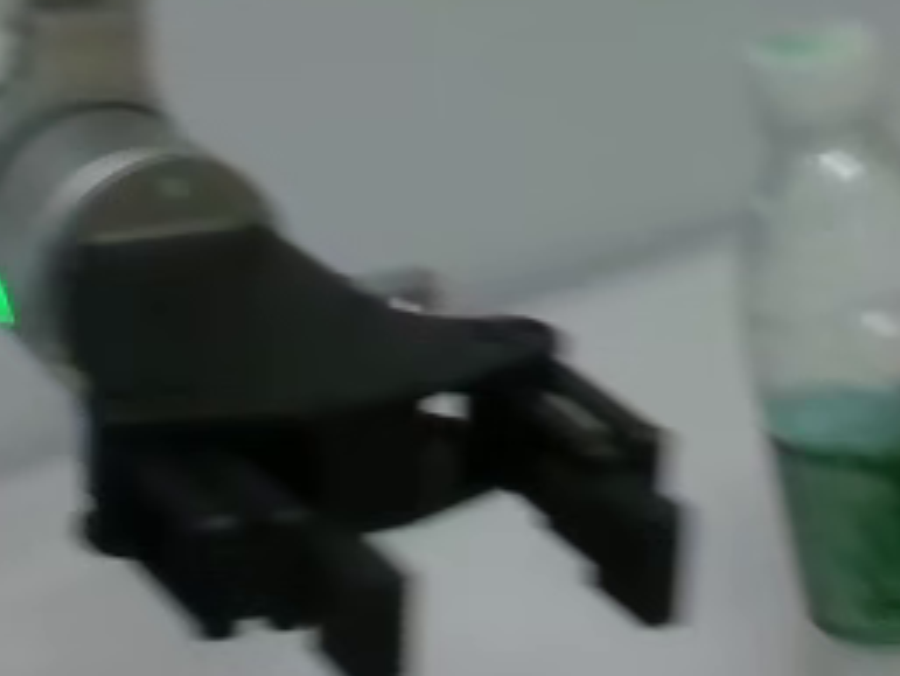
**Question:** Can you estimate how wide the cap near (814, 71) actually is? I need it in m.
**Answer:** 0.031 m

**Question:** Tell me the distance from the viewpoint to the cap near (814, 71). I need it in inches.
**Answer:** 19.6 in

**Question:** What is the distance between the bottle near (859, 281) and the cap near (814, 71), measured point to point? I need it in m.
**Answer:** 0.051 m

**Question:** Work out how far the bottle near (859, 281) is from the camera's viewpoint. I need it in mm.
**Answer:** 502 mm

